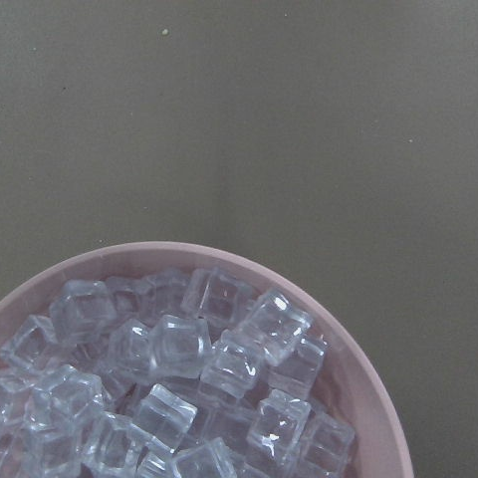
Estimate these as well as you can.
- the ice at [82, 313] width, estimated: 3 centimetres
- range to the ice at [82, 313]: 20 centimetres
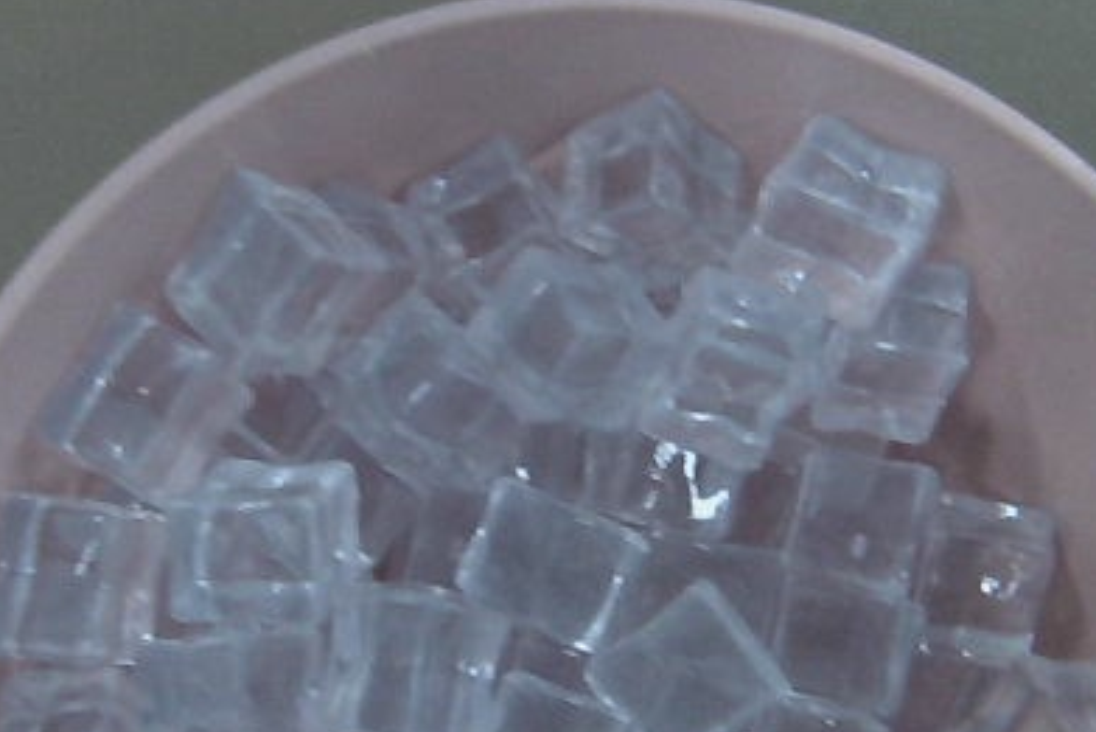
- range to the ice at [141, 413]: 18 centimetres
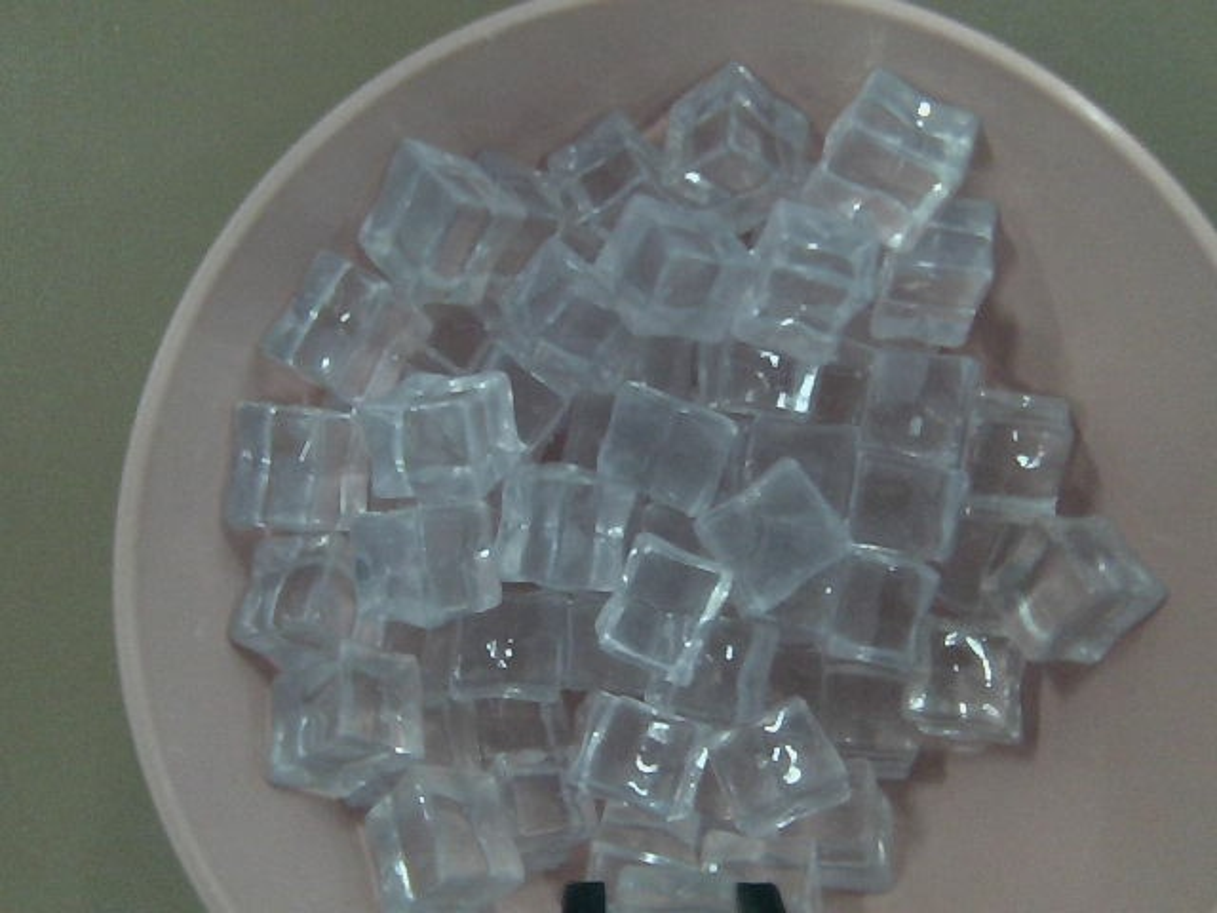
- range to the ice at [563, 514]: 17 centimetres
